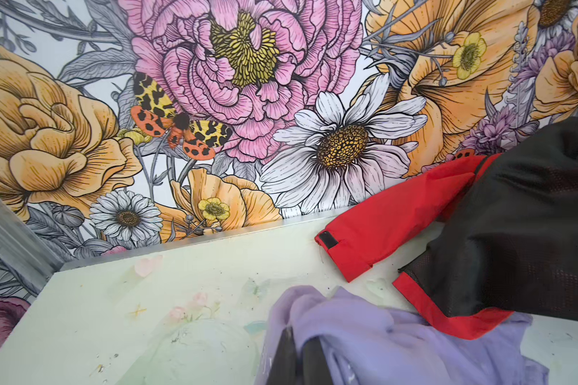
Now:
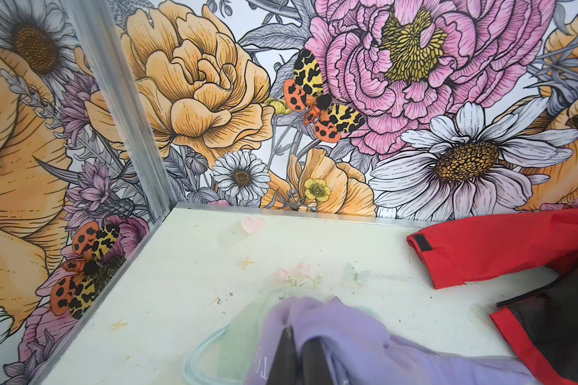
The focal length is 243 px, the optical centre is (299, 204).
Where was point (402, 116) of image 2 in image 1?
[266, 118]
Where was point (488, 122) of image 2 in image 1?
[346, 107]
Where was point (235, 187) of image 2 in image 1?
[125, 230]
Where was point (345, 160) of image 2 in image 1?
[229, 173]
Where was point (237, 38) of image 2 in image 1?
[55, 74]
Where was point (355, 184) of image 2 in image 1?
[250, 193]
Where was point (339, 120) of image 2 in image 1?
[205, 136]
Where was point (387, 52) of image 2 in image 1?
[225, 60]
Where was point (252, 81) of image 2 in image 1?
[93, 117]
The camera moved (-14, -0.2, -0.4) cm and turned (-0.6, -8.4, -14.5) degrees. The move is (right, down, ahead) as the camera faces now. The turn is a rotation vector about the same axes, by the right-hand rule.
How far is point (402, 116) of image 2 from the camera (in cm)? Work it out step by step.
In image 1: (266, 118)
Lens distortion: small
Without the rotation = (266, 118) rotated by (0.6, 8.4, 14.5) degrees = (324, 114)
Shift in x = 324 - 402 = -78 px
Pixels from centre = 324 - 299 = 25 px
Depth = (focal length * move right - pixels from centre * move ahead) / shift = (243 * (-14) - 25 * (-0.4)) / (-78) = (-3402 - (-10)) / (-78) = -3392 / (-78) = 43.5 cm
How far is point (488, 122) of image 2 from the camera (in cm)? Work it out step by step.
In image 1: (346, 107)
Lens distortion: small, but non-square pixels can throw off triangulation
Depth: about 41.8 cm
